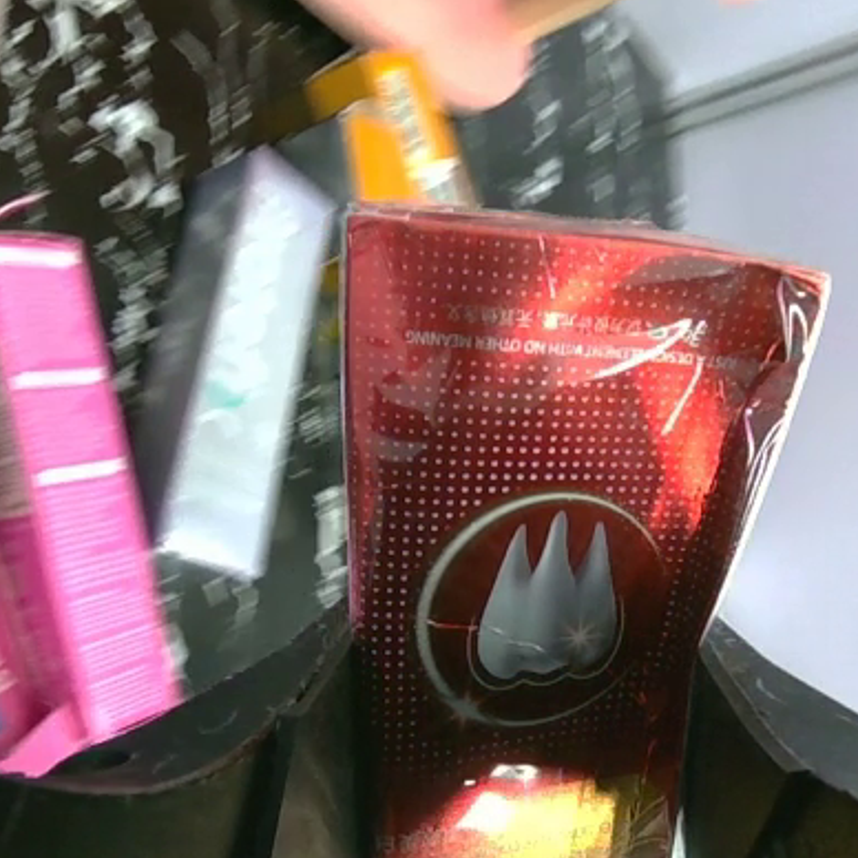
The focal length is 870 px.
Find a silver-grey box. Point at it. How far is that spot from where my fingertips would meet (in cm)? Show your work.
Where the fingertips would meet: at (533, 615), depth ≈ 14.9 cm
Silver-grey box: at (239, 312), depth ≈ 32.9 cm
Ahead = object depth - fingertip depth = 32.9 - 14.9 = 18.0 cm
Right of the fingertips ≈ -11.5 cm
Down from the fingertips ≈ -9.2 cm
Distance = √(ahead² + right² + down²) = √(18.0² + (-11.5)² + (-9.2)²) = 23.3 cm
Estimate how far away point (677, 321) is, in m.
0.10
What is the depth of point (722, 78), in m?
0.86
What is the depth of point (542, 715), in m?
0.12
